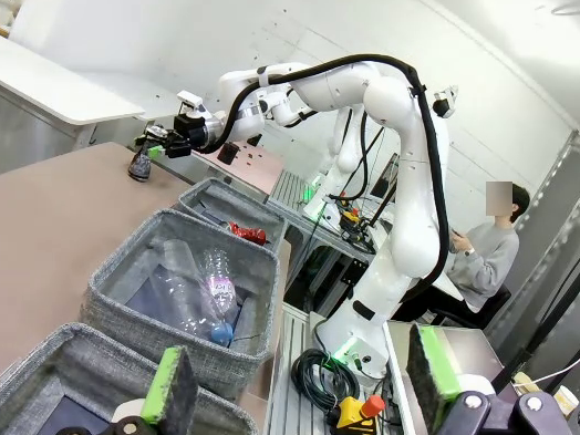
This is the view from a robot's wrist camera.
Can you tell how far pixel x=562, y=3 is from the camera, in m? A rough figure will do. 1.97
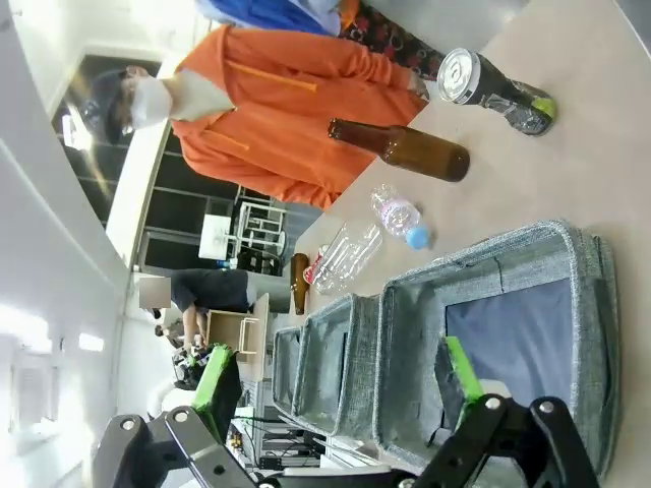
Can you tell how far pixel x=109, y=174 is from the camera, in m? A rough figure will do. 4.69
